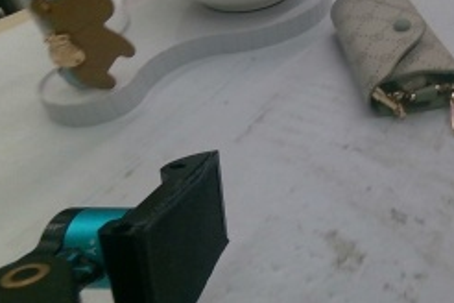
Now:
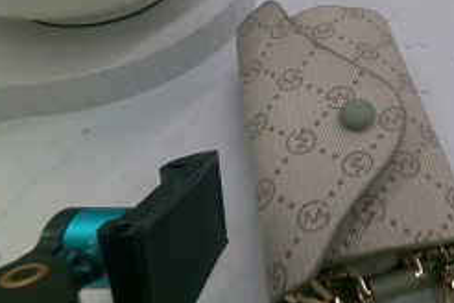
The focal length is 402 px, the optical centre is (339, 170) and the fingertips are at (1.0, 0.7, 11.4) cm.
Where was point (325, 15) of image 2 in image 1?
out of view
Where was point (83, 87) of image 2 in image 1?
[248, 37]
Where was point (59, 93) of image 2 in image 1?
[237, 40]
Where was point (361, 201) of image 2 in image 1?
[407, 55]
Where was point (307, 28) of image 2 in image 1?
out of view
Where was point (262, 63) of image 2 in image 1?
[351, 14]
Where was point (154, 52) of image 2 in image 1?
[285, 21]
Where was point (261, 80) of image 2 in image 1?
[351, 20]
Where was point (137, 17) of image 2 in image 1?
[270, 8]
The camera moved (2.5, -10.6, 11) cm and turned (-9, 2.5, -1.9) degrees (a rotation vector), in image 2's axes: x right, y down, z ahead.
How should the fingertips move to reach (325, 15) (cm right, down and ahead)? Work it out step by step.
Match in image 1: out of view, so can't triangulate
Depth ≈ 15.0 cm
Right of the camera = (x − centre x) × depth / focal length = (325 − 339) × 15.0 / 402 = -0.5 cm
Down from the camera = (y − centre y) × depth / focal length = (15 − 170) × 15.0 / 402 = -5.8 cm
Offset = (right, down, depth) − fingertips = (-0.5, -5.8, 15.0) − (1.0, 0.7, 11.4) = (-1.5, -6.5, 3.6) cm
If I closed now, would that point be between the fingertips? no
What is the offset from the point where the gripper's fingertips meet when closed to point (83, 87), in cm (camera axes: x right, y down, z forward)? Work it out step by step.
Match in image 1: (248, 37)
Lens distortion: small
Without the rotation = (248, 37) rotated by (9, -2.5, 1.9) degrees = (228, -43)
Shift in x = 228 − 83 = 145 px
Pixels from centre = 228 − 339 = -111 px
Depth = (focal length × move right − pixels from centre × move ahead) / shift = (402 × 2.5 − (-111) × 11) / 145 = (1005 − (-1221)) / 145 = 2226 / 145 = 15.4 cm
Right of the camera = (x − centre x) × depth / focal length = (83 − 339) × 15.4 / 402 = -9.8 cm
Down from the camera = (y − centre y) × depth / focal length = (87 − 170) × 15.4 / 402 = -3.2 cm
Offset = (right, down, depth) − fingertips = (-9.8, -3.2, 15.4) − (1.0, 0.7, 11.4) = (-10.8, -3.9, 4.0) cm
If I closed now, would that point be between the fingertips? no
